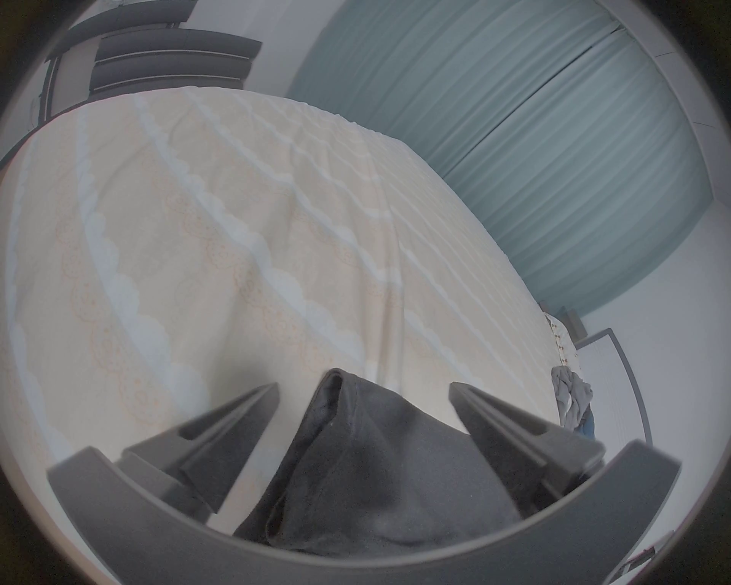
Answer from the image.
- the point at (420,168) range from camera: 73.6 cm
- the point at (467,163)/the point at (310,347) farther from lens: The point at (467,163)
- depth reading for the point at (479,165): 105.7 cm
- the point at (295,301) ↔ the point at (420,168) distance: 86.8 cm
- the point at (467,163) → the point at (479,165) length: 8.1 cm
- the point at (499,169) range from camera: 101.0 cm
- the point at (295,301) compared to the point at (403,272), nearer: The point at (295,301)
